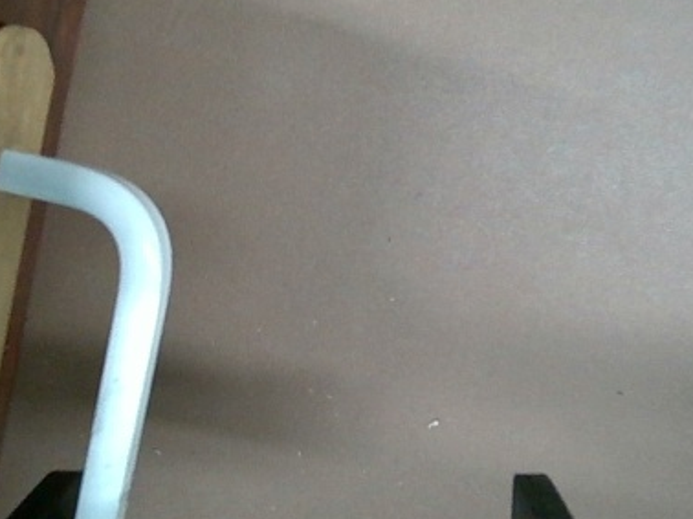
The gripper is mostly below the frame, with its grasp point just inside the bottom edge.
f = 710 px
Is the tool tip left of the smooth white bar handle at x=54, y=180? no
